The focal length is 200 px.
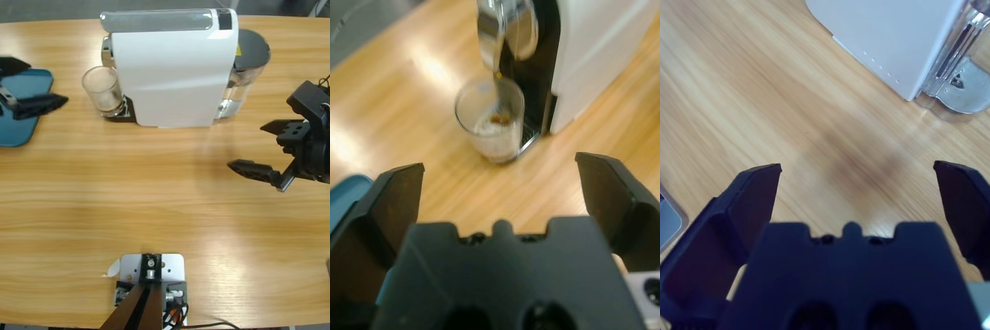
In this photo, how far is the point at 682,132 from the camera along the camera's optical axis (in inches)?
10.43

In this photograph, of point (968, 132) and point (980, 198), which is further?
point (968, 132)

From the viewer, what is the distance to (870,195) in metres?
0.22

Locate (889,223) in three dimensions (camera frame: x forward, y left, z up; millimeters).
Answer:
(209, -68, -63)

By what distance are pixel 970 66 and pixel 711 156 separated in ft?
0.90

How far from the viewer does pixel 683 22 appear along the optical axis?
0.29 metres

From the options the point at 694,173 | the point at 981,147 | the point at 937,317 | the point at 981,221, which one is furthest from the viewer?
the point at 694,173

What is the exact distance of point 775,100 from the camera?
0.25 meters

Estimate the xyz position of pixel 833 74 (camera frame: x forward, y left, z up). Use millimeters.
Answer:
(248, -10, 107)

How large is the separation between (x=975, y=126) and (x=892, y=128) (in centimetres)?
9.3

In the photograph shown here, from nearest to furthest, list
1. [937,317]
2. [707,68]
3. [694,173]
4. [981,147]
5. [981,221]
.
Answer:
[937,317] < [981,221] < [981,147] < [694,173] < [707,68]

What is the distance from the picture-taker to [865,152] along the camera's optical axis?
8.90 inches

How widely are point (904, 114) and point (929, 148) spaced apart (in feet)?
0.16

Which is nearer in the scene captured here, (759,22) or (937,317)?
(937,317)

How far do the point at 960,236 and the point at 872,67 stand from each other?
8.12 inches

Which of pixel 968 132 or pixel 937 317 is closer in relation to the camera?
pixel 937 317

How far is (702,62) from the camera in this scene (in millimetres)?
278

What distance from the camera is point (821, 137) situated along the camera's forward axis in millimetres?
237

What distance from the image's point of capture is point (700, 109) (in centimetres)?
26.7

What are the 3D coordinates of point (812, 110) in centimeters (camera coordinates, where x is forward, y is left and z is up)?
(24.5, 1.4, 6.3)

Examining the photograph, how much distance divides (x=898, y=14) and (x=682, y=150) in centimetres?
26.2

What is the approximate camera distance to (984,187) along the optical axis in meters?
0.07

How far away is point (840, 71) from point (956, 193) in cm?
20.6
